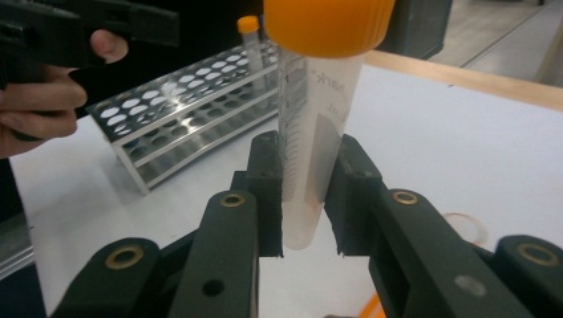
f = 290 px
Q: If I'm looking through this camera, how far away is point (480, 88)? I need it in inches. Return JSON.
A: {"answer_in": 16.4}
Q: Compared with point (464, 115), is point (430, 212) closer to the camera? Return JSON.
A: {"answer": true}
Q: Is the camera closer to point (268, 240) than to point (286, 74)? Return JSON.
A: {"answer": false}
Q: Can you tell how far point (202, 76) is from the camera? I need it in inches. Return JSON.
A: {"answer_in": 13.7}
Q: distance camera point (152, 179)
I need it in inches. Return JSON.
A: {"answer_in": 12.1}
